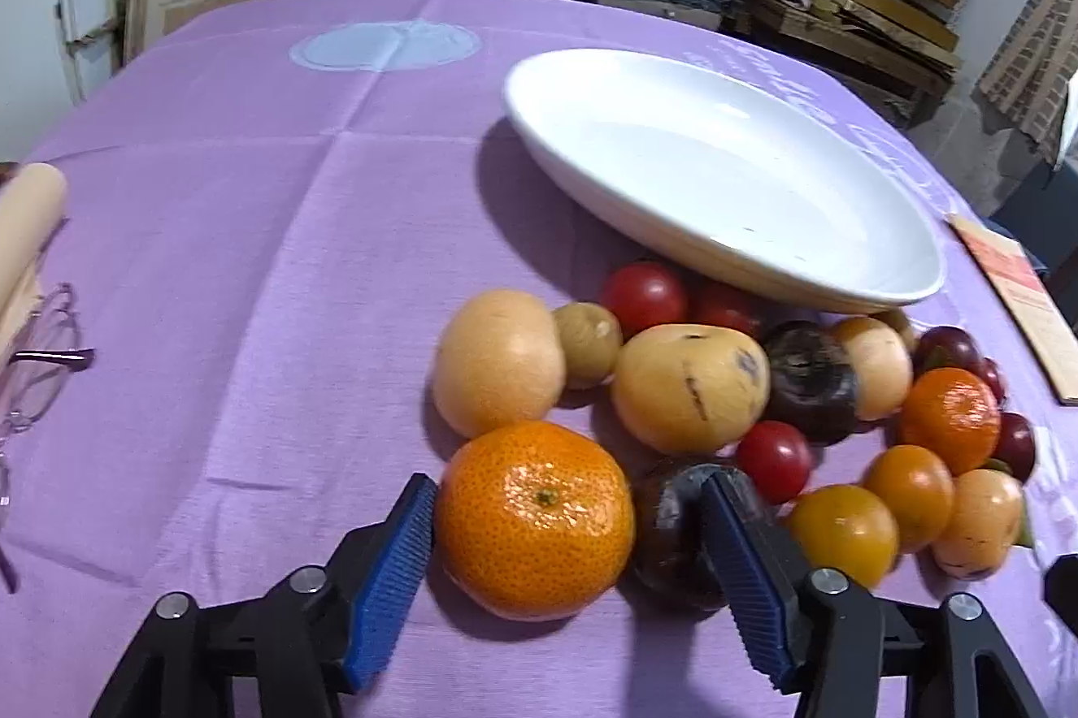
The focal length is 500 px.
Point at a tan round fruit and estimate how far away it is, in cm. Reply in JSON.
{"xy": [688, 384], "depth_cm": 13.0}
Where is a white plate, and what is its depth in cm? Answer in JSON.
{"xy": [692, 161], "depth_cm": 27.4}
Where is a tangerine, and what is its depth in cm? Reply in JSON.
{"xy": [949, 410], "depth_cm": 15.4}
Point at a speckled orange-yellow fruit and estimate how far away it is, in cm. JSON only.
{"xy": [534, 520], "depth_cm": 9.8}
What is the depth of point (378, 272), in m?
0.181
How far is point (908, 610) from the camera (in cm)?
6.6
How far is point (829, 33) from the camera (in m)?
1.067
